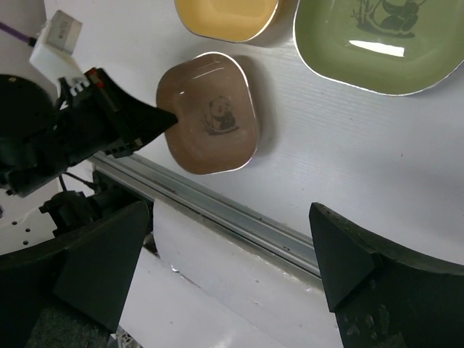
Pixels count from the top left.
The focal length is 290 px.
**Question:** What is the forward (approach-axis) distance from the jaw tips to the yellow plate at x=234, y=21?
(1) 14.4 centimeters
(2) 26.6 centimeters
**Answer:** 2

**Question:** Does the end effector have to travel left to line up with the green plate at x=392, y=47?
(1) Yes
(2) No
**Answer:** 2

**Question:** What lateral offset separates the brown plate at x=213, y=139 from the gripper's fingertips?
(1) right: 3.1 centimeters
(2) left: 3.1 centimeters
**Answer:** 2

